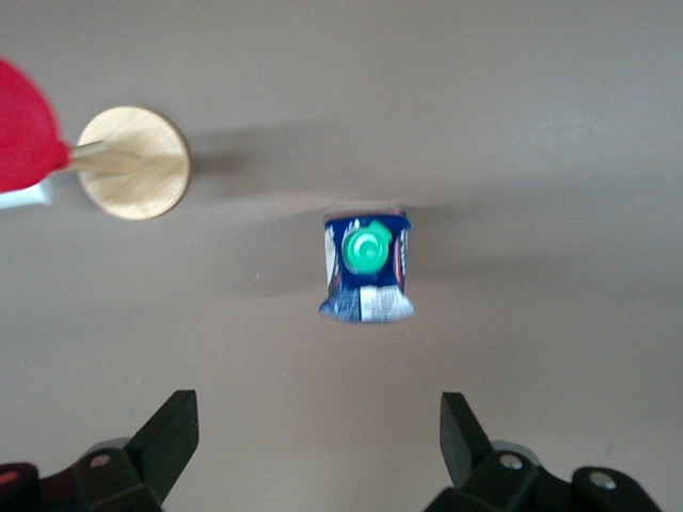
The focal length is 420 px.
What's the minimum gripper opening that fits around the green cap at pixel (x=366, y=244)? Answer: About 3.1 centimetres, judging by the image.
